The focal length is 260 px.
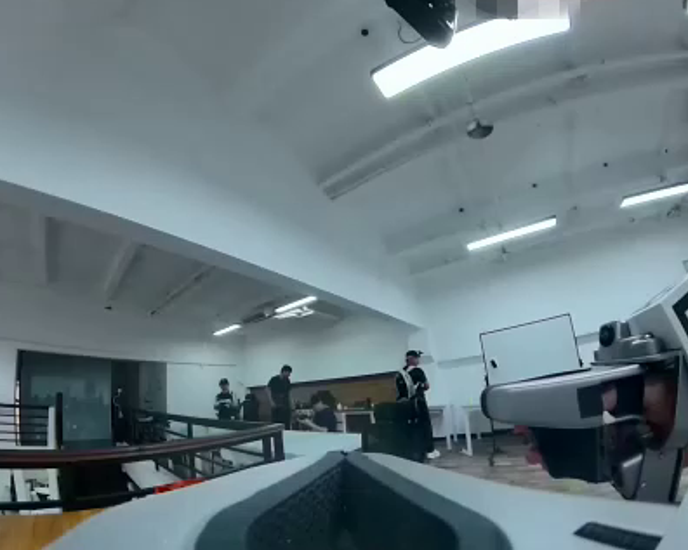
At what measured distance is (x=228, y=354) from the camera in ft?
21.955

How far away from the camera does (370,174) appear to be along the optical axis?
294.4 centimetres

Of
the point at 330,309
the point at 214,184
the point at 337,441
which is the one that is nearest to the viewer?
the point at 214,184

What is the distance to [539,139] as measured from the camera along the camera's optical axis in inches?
103.78

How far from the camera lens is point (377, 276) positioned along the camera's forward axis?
12.407 ft

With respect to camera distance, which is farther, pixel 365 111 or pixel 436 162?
pixel 436 162

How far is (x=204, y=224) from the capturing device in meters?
1.664

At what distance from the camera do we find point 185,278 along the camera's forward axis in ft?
16.148

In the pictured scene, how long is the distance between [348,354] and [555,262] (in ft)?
15.010

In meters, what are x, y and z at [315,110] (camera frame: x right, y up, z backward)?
(-0.269, 1.622, -2.431)

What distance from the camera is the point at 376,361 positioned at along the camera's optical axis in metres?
5.379

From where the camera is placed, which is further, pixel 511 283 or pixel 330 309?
pixel 330 309

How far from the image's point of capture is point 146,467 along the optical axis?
2950 millimetres

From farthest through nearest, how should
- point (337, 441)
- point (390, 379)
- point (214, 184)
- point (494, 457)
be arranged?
point (390, 379)
point (494, 457)
point (337, 441)
point (214, 184)

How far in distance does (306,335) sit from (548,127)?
6033 millimetres

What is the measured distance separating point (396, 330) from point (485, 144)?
3.809 m

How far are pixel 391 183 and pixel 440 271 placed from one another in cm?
245.7

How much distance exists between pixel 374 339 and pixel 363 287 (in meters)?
2.624

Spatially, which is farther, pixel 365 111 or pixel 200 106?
pixel 365 111

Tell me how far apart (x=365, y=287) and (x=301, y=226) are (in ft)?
3.917

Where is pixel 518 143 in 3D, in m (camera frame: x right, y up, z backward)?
(2.026, 1.628, -2.713)

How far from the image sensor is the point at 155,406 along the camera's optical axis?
5.140 m

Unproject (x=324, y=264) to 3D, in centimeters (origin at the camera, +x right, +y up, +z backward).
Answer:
(-20.5, 11.0, -271.5)
